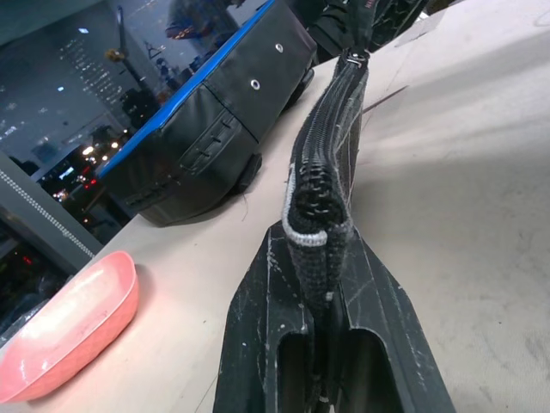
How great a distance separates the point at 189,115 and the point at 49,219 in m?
0.651

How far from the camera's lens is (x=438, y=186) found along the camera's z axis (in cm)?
22.7

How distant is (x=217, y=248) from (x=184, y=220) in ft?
0.456

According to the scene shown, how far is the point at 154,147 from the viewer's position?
0.364 metres

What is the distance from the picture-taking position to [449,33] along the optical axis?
1.469 feet

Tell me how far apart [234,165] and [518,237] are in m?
0.285

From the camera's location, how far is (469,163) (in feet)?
0.744

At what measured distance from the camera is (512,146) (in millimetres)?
216

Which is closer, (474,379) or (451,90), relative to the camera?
(474,379)

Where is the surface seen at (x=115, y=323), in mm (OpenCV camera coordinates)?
(-145, 106, 310)

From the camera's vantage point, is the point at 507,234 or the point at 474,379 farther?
the point at 507,234

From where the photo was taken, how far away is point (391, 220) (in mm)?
227

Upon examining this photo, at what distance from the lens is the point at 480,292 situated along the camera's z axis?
0.155 meters

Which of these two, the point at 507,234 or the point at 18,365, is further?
the point at 18,365

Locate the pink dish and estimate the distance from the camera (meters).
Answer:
[64,330], 0.366 meters

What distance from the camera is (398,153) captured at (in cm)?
28.9

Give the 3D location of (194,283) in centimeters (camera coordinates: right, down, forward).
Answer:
(-7.4, 7.2, 32.0)

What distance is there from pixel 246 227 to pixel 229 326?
28.5cm
